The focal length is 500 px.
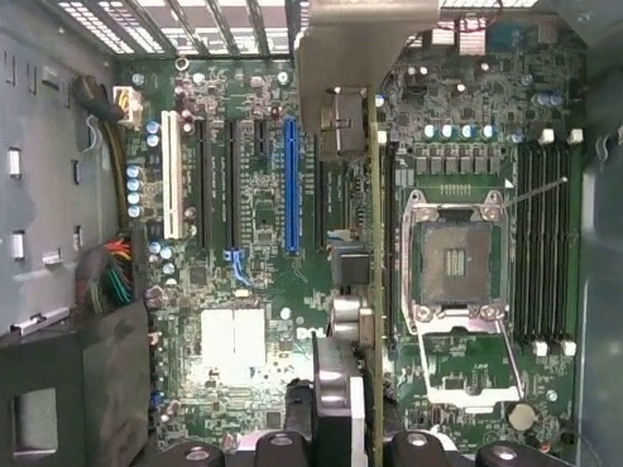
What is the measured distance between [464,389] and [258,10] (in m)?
0.286

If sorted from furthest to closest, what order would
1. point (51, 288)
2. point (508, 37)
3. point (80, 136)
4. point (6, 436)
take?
point (508, 37)
point (80, 136)
point (51, 288)
point (6, 436)

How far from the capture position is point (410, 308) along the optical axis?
1.155ft

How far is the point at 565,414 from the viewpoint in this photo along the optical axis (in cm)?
36.0

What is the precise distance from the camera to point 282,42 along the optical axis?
0.319 m

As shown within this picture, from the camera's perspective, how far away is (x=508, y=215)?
35.2 cm

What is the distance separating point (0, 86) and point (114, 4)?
7.2cm

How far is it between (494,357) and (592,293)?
81 millimetres

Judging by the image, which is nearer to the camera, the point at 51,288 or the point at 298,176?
the point at 51,288

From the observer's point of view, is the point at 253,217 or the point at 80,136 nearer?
the point at 80,136

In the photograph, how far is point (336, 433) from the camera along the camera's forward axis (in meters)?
0.109

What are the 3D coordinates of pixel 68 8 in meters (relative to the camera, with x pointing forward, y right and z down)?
(0.258, -0.125, -0.116)

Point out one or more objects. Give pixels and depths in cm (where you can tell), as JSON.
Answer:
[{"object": "gpu", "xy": [374, 318]}, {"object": "motherboard", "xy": [241, 331], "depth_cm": 35.0}, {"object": "processor socket", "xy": [454, 254], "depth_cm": 35.2}]

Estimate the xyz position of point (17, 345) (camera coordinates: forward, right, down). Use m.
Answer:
(0.214, -0.128, 0.049)

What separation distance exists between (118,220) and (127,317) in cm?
8.1

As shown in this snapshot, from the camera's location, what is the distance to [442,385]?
1.170ft

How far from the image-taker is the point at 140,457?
13.33 inches

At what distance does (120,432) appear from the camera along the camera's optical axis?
0.944ft
